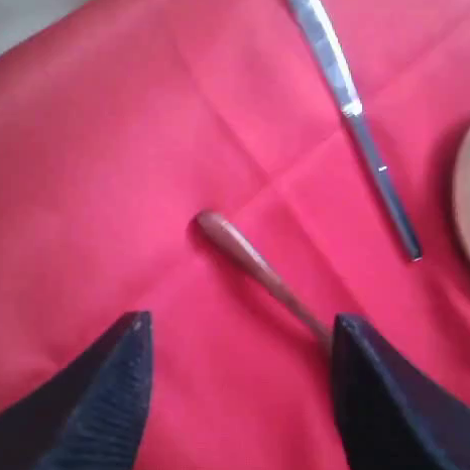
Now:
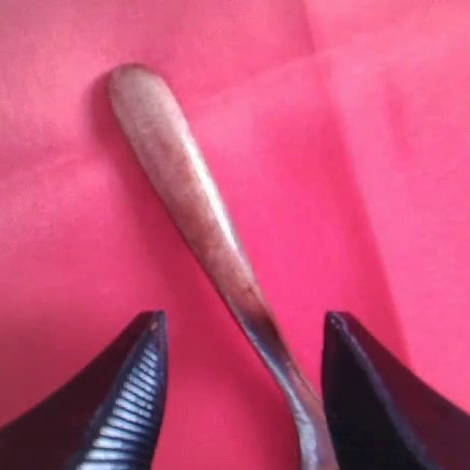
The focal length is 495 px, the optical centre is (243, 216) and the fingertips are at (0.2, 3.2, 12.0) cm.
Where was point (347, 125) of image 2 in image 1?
[292, 206]
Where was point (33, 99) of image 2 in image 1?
[165, 238]
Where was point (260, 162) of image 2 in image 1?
[265, 232]
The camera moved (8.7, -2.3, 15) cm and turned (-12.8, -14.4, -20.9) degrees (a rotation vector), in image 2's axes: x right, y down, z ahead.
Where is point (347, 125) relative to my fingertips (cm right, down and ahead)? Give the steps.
In image 1: (292, 206)
Lens distortion: small
Without the rotation = (292, 206) rotated by (12.8, 14.4, 20.9) degrees = (446, 135)
Parallax in x = 446 - 347 = 99 px
Pixels from centre = 446 - 243 = 203 px
Depth = (focal length * move right - pixels from centre * move ahead) / parallax = (495 * 8.7 - 203 * 15) / 99 = (4306.5 - 3045) / 99 = 1261.5 / 99 = 12.7 cm
Right of the camera = (x - centre x) * depth / focal length = (347 - 243) * 12.7 / 495 = 2.7 cm
Down from the camera = (y - centre y) * depth / focal length = (125 - 216) * 12.7 / 495 = -2.3 cm
Offset = (right, down, depth) - fingertips = (2.7, -2.3, 12.7) - (0.2, 3.2, 12.0) = (2.5, -5.5, 0.7) cm
Would closing now pinch that exact spot? no
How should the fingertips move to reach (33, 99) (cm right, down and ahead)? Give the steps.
In image 1: (165, 238)
Lens distortion: small
Without the rotation = (165, 238) rotated by (12.8, 14.4, 20.9) degrees = (305, 122)
Parallax in x = 305 - 33 = 272 px
Pixels from centre = 305 - 243 = 62 px
Depth = (focal length * move right - pixels from centre * move ahead) / parallax = (495 * 8.7 - 62 * 15) / 272 = (4306.5 - 930) / 272 = 3376.5 / 272 = 12.4 cm
Right of the camera = (x - centre x) * depth / focal length = (33 - 243) * 12.4 / 495 = -5.3 cm
Down from the camera = (y - centre y) * depth / focal length = (99 - 216) * 12.4 / 495 = -2.9 cm
Offset = (right, down, depth) - fingertips = (-5.3, -2.9, 12.4) - (0.2, 3.2, 12.0) = (-5.5, -6.1, 0.4) cm
Would closing now pinch that exact spot? no
